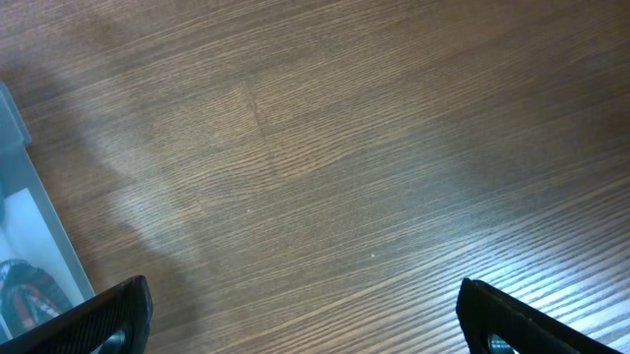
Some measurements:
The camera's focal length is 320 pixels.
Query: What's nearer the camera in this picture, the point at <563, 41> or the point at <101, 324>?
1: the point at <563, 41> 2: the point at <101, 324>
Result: 2: the point at <101, 324>
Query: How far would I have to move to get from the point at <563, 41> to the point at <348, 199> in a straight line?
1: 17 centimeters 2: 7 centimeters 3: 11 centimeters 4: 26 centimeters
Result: 4: 26 centimeters
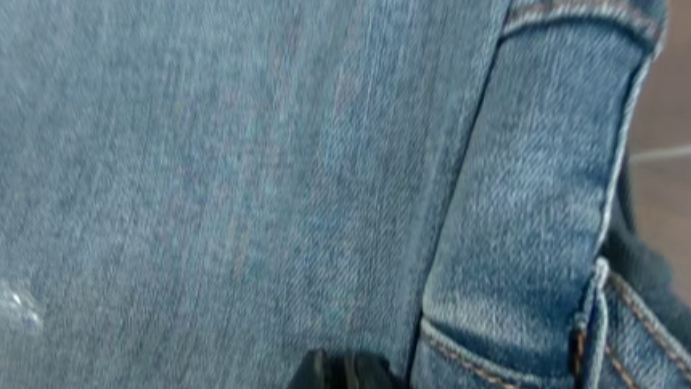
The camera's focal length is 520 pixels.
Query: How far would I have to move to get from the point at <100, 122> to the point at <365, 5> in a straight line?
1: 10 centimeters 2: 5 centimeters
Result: 1: 10 centimeters
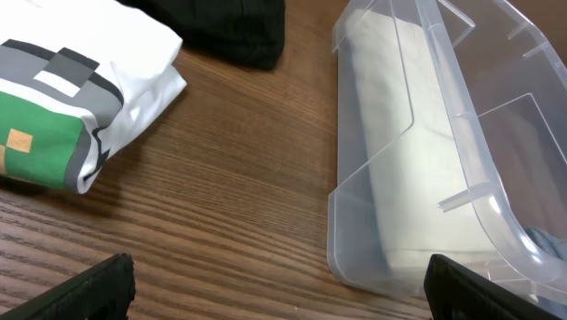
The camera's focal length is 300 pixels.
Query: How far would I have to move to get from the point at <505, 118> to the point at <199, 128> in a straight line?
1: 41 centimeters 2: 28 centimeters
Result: 1: 41 centimeters
